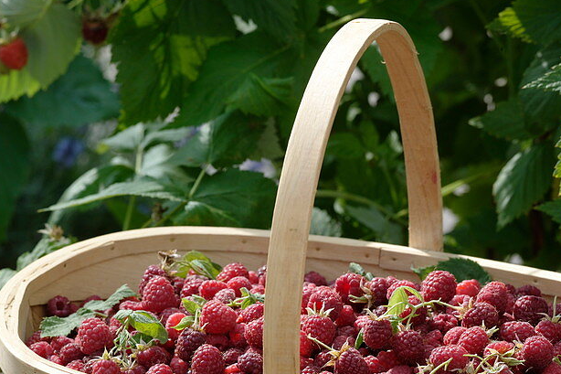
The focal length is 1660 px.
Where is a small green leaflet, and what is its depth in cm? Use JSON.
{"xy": [83, 313], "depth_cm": 111.7}
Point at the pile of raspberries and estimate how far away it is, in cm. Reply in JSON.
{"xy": [375, 348], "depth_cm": 102.1}
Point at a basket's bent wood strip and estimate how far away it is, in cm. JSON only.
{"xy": [299, 229], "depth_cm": 92.9}
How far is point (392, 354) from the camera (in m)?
1.022
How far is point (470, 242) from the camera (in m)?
1.464
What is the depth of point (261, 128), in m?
1.361
